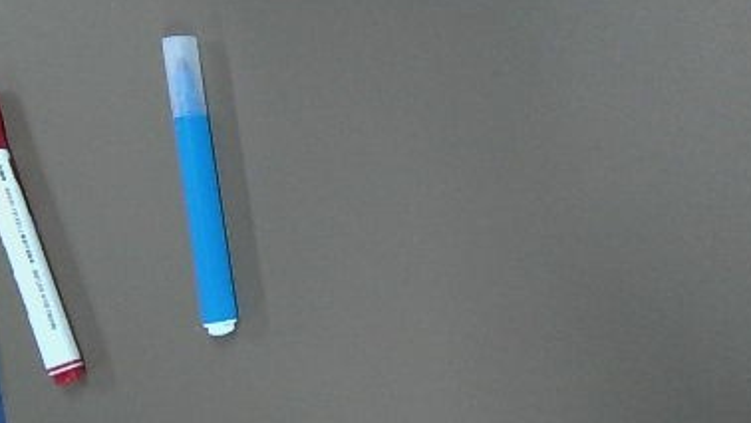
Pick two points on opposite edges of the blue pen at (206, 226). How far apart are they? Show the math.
True span: about 13.3 cm
Edges: (179, 37), (222, 333)
Apparent span = sqrt((222 - 179)^2 + (333 - 37)^2) = 299 px
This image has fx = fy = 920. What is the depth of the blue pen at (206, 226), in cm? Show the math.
Distance = focal length * true span / apparent span = 920 * 13.3 / 299 = 40.9 cm
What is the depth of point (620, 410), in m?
0.383
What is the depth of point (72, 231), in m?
0.433
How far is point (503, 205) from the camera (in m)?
0.389
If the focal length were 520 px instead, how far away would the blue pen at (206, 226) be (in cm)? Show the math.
Distance = focal length * true span / apparent span = 520 * 13.3 / 299 = 23.1 cm
